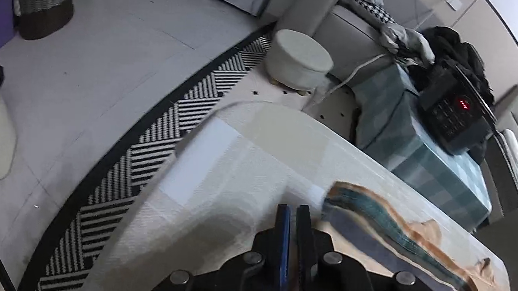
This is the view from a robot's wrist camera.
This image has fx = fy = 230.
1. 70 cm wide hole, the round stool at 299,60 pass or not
yes
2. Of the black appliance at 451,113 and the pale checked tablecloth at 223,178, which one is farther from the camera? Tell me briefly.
That's the black appliance.
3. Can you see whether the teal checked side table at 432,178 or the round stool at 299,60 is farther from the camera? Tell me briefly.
The farther one is the round stool.
